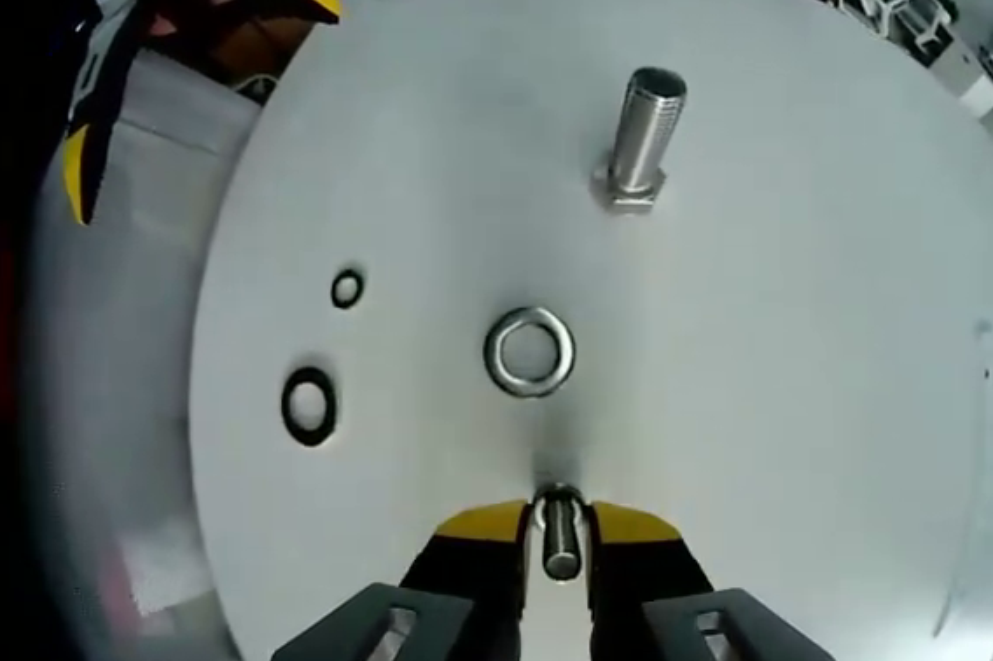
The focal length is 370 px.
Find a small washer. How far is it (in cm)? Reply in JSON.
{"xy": [530, 317], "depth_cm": 14.5}
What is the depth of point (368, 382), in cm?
14.5
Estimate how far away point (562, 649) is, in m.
0.12
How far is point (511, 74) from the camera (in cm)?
17.2
